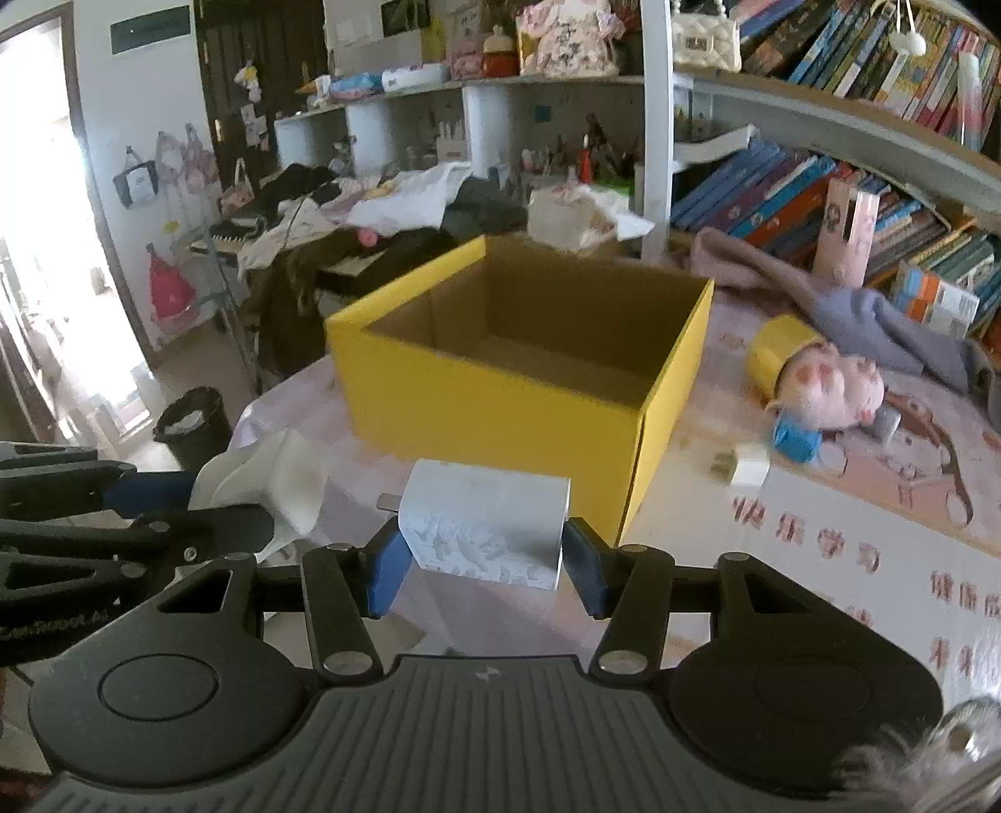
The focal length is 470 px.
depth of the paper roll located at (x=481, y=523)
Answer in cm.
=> 12.4 cm
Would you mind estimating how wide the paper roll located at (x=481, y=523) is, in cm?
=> 4.5 cm
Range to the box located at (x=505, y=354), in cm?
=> 49.9 cm
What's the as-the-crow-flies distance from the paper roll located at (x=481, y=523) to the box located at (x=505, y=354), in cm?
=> 38.8 cm
